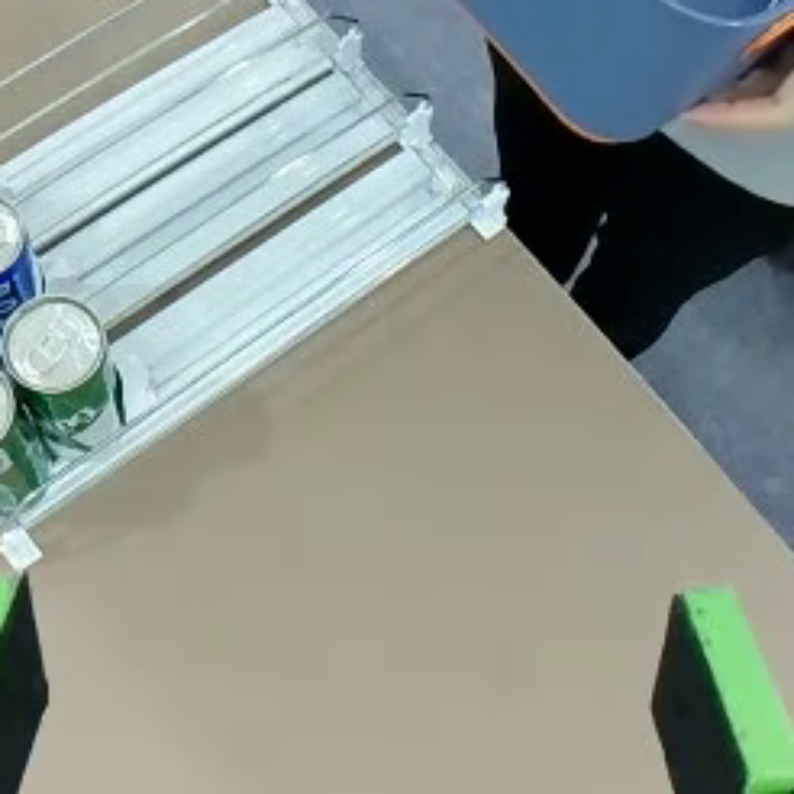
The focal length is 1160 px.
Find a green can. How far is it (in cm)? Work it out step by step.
Pixel: (56, 346)
Edges: (22, 393), (107, 354)
Apparent size = √((107 - 22)² + (393 - 354)²) = 94 px
True size ≈ 4.6 cm
Depth = focal length · true size / apparent size = 1160 · 4.6 / 94 = 56.8 cm
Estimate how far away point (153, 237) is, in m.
0.73
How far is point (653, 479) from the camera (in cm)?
69.9
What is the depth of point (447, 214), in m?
0.75
